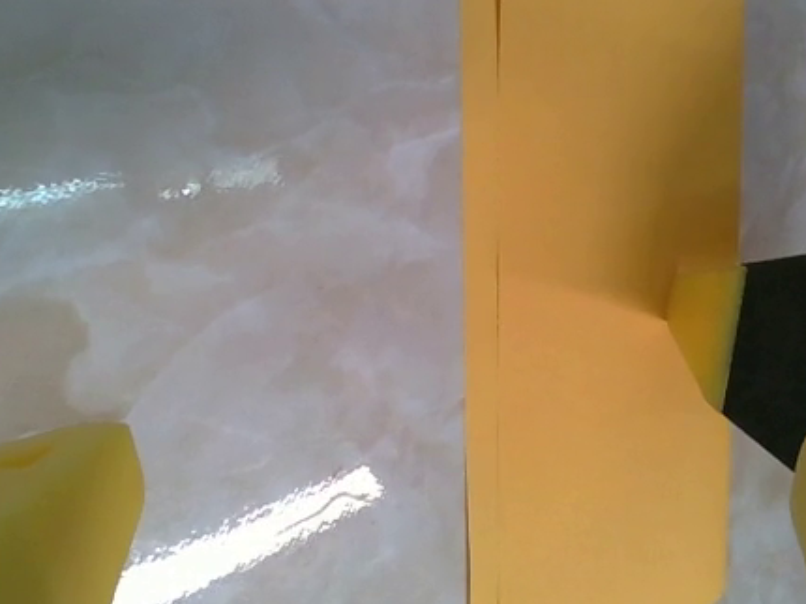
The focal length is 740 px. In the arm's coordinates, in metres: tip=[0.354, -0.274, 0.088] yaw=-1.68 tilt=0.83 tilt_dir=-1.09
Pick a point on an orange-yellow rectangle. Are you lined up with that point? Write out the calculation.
Orange-yellow rectangle: pixel (606, 282)
Spot straight below the gripper: (225, 355)
Offset right in the picture ~ 0.115 m
Offset up in the picture ~ 0.005 m
Picture right, in the arm's axes = (cos(yaw), sin(yaw)) = (cos(-1.68), sin(-1.68)) = (-0.109, -0.994)
Picture up, in the arm's axes = (-sin(yaw), cos(yaw)) = (0.994, -0.109)
Move = offset right * picture right + offset up * picture up = 0.115 * (-0.109, -0.994) + 0.005 * (0.994, -0.109) = (-0.008, -0.115) m
Target = tip + move = (0.354, -0.274) + (-0.008, -0.115) = (0.346, -0.389) m
Distance to move = sqrt((-0.008)**2 + (-0.115)**2) = 0.115 m
Lined up (within 0.02 m)? 0.115 >= 0.02, so no
